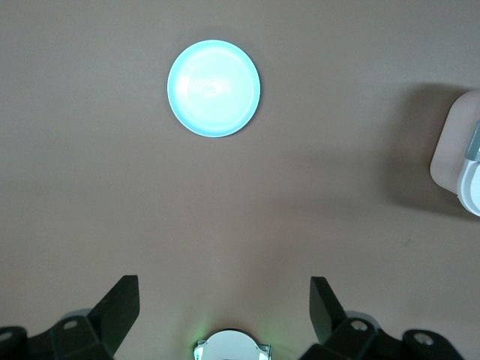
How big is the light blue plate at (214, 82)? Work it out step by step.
Physical size ≈ 18.5 cm
Edges: (213, 40), (213, 136)
Size in pixels = 136 - 40 = 96 px
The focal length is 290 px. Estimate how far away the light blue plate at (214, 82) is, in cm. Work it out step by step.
Distance = focal length * physical size / size in pixels = 290 * 18.5 / 96 = 55.9 cm
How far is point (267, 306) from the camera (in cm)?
70.5
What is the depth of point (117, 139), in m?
0.626
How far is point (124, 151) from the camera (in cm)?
63.1
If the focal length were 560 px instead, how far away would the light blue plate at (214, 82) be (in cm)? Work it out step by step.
Distance = focal length * physical size / size in pixels = 560 * 18.5 / 96 = 107.9 cm
